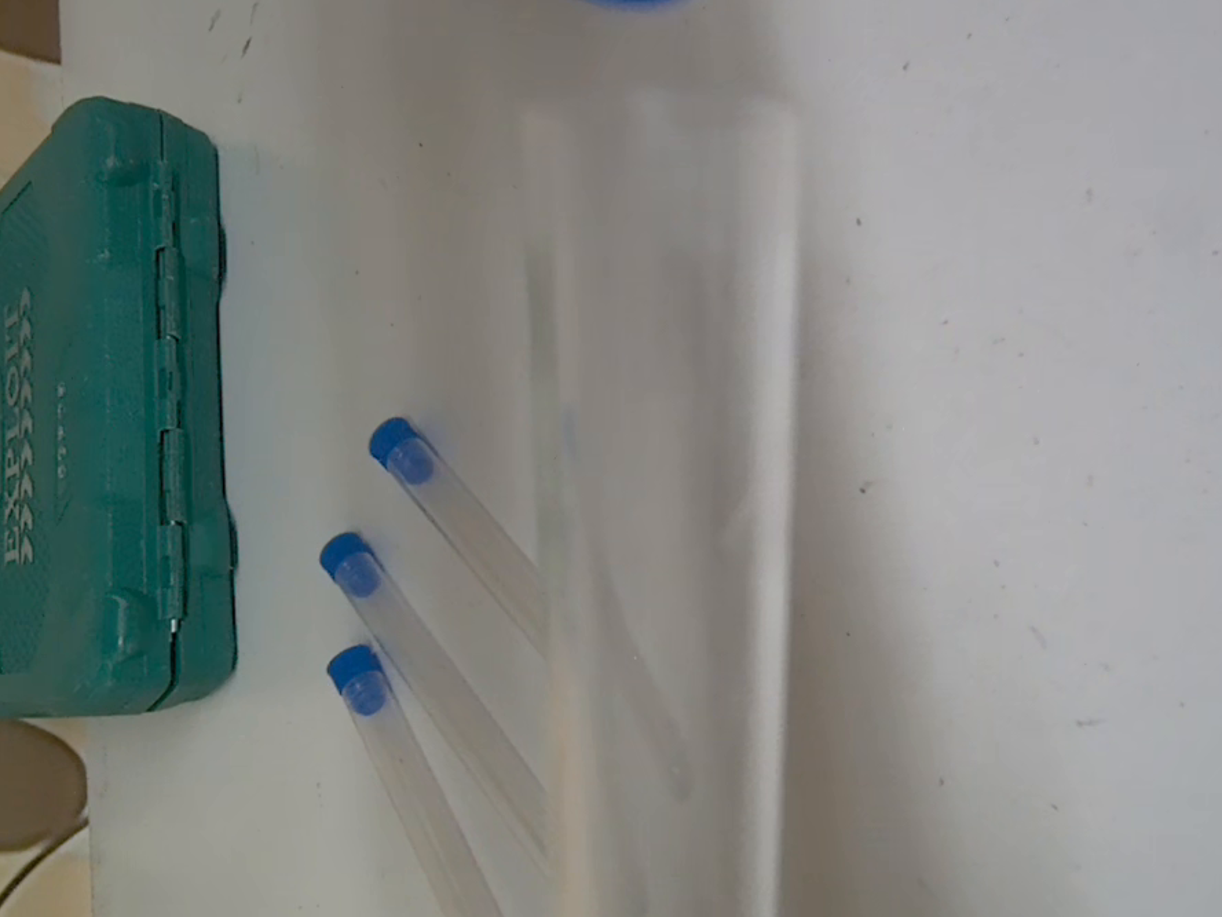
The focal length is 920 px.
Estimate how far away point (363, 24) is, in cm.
35.0
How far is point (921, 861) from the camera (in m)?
0.20
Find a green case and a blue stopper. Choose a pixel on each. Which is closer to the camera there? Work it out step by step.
Green case: pixel (95, 587), depth ≈ 36.0 cm
Blue stopper: pixel (398, 431), depth ≈ 31.2 cm
Depths: 31.2 < 36.0
Answer: blue stopper
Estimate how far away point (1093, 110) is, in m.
0.18
